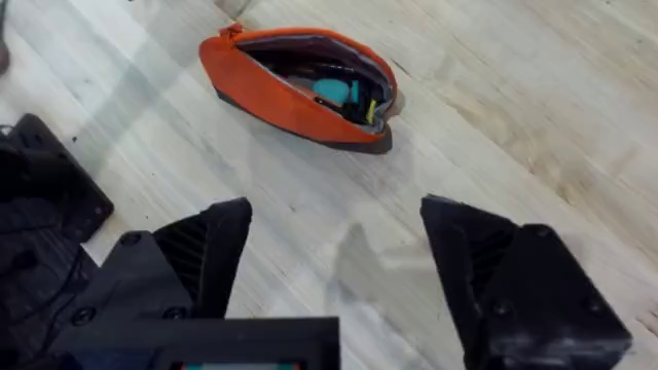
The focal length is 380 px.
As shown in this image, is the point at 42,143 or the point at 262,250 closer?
the point at 262,250

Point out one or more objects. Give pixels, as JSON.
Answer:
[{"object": "bag", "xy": [293, 87]}]

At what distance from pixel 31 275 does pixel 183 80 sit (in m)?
1.508

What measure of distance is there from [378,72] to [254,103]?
14.3 cm

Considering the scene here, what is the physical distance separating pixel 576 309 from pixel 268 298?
1.262 feet

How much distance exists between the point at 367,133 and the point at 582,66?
24.7cm

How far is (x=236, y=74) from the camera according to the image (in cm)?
40.1

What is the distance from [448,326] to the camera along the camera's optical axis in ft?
1.327

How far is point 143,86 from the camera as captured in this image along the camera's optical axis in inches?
20.02

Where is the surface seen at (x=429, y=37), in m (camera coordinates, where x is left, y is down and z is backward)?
(-0.112, -0.166, -0.438)

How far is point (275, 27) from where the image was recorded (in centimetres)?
47.9

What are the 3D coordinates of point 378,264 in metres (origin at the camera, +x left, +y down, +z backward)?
(-0.051, 0.097, -0.425)

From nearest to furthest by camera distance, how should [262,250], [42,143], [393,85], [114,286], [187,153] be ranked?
[114,286]
[393,85]
[262,250]
[187,153]
[42,143]

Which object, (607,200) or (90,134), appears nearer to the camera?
(607,200)

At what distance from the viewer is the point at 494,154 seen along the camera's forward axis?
41.2cm

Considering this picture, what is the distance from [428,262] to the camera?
41.5 cm

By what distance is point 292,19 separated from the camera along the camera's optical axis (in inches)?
18.70

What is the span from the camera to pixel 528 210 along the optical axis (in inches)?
15.73
